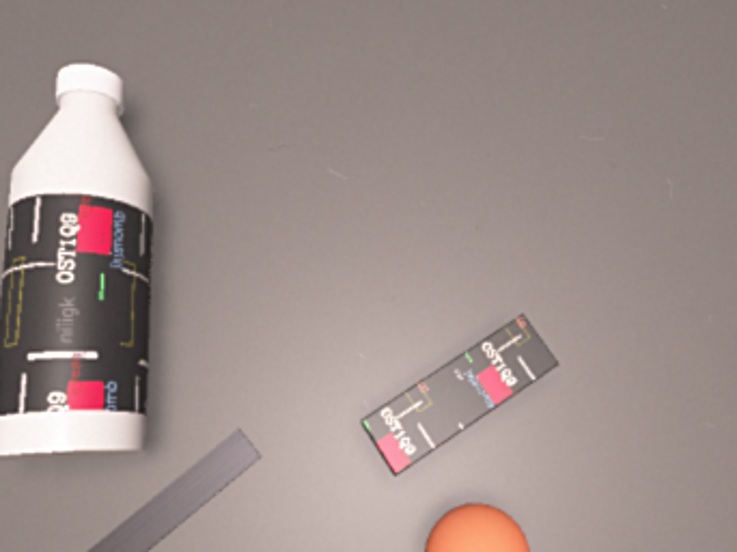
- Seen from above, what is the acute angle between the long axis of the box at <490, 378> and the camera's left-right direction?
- 33 degrees
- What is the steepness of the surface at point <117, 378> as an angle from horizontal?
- 57 degrees
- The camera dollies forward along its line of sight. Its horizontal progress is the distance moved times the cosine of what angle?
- 73 degrees
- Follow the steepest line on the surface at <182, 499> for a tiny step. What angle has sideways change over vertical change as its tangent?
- 89 degrees
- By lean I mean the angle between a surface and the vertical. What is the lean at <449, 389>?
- 90 degrees
